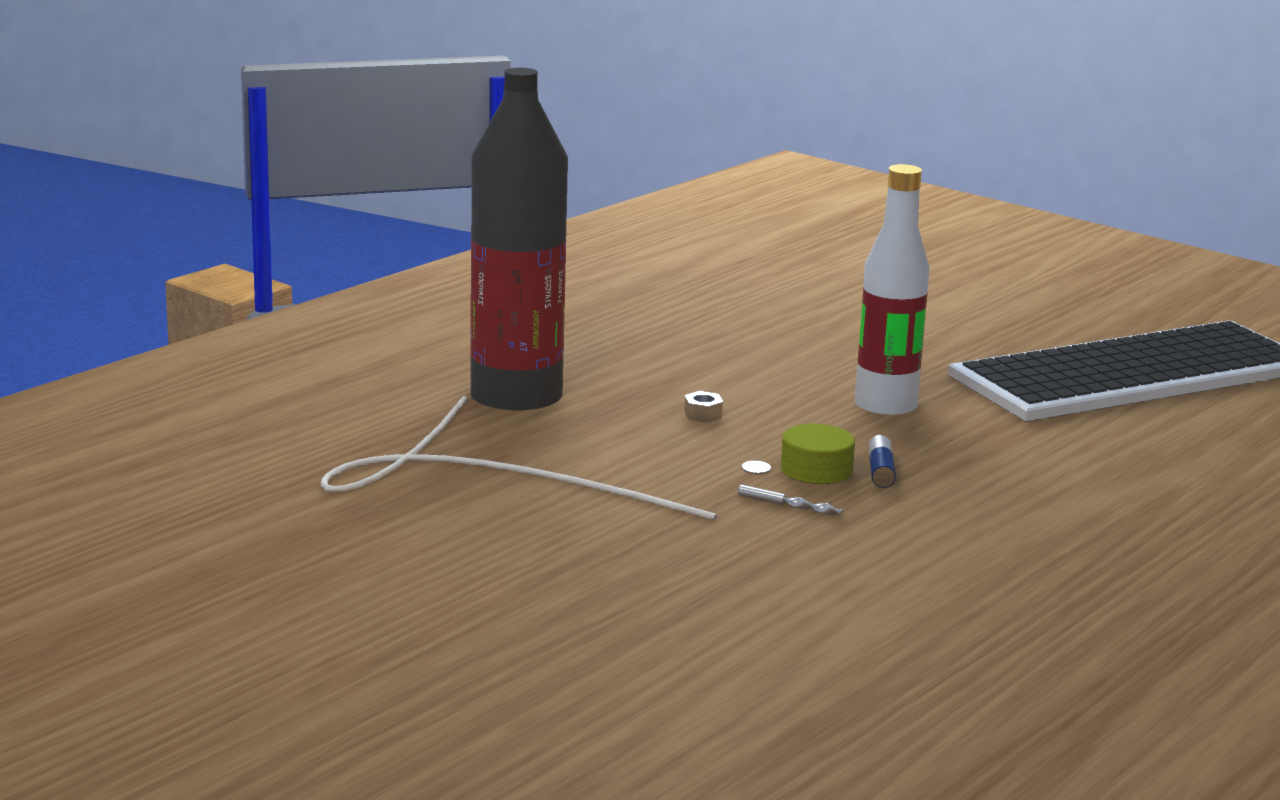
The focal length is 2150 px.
4 metres — is the coin at [756, 467] closer than that to the camera? (yes/no)
Answer: Yes
Quick one: the surface at [826, 72] or the bottle at [518, 253], which is farther out from the camera?
Answer: The surface at [826, 72]
Distance from the surface at [766, 256] to the bottle at [518, 253]?
Answer: 0.58 metres
Estimate how far from the lens the surface at [647, 2] is.
Answer: 4.93 metres
whats closer to the camera the surface at [1144, 290] or the surface at [909, 394]
Answer: The surface at [909, 394]
the depth at the surface at [766, 256]?
Answer: 2.47 metres
How far is the surface at [909, 394] away from the surface at [569, 278]?
Answer: 0.49 metres
